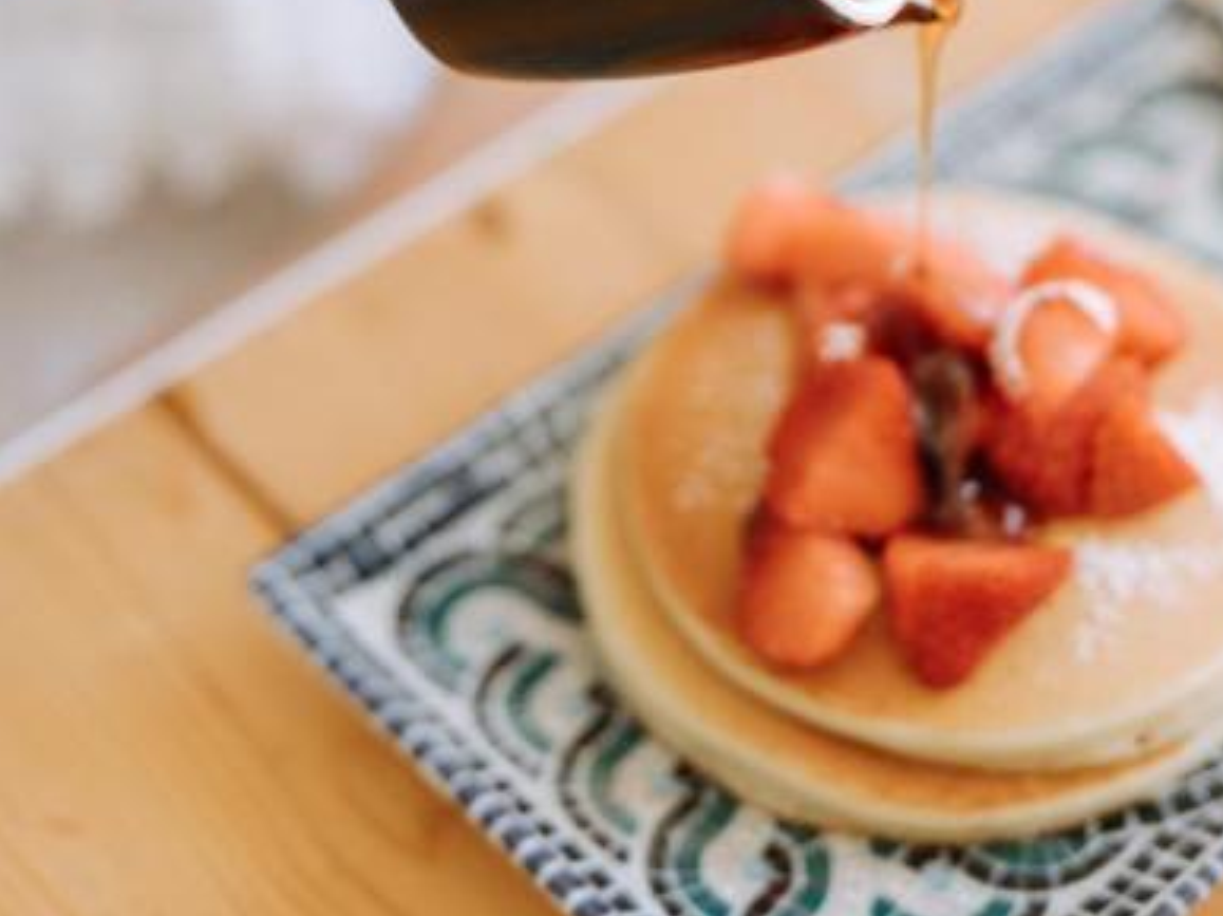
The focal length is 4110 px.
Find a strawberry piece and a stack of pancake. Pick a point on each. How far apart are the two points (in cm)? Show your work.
Strawberry piece: at (961, 597), depth ~ 57.1 cm
Stack of pancake: at (1066, 667), depth ~ 57.2 cm
Offset in the image plane ~ 1.8 cm
Depth offset = 57.2 - 57.1 = 0.1 cm
Straight-line distance = sqrt(offset in the image plane**2 + depth offset**2) = sqrt(1.8**2 + 0.1**2) = 1.8 cm
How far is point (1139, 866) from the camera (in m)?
0.56
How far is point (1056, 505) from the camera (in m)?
0.59
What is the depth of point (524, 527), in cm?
61.6
